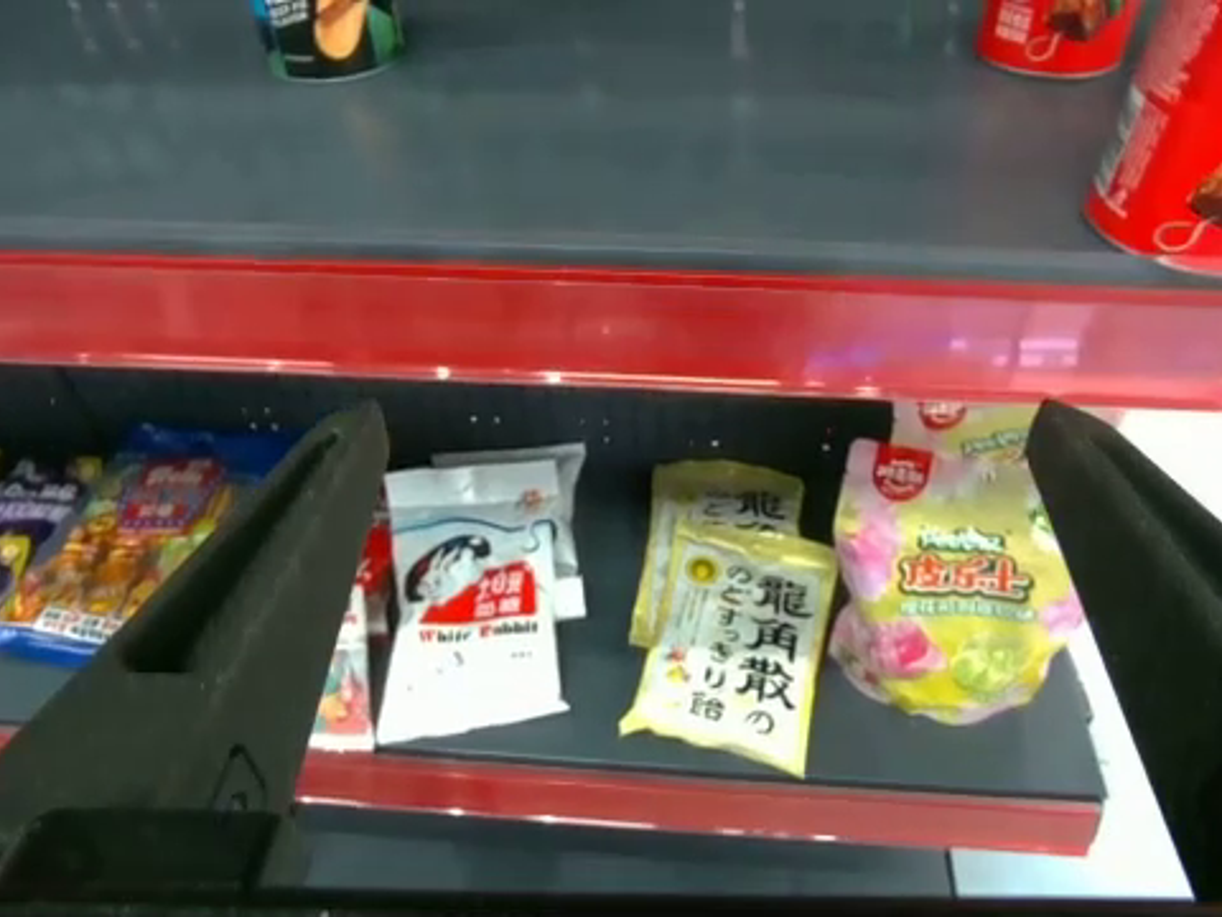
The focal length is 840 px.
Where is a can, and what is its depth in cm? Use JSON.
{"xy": [332, 39], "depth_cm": 37.7}
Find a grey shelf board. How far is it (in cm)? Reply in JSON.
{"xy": [729, 136], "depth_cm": 33.9}
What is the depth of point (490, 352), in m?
0.277
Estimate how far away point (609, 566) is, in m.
0.698
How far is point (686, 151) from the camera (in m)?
0.330
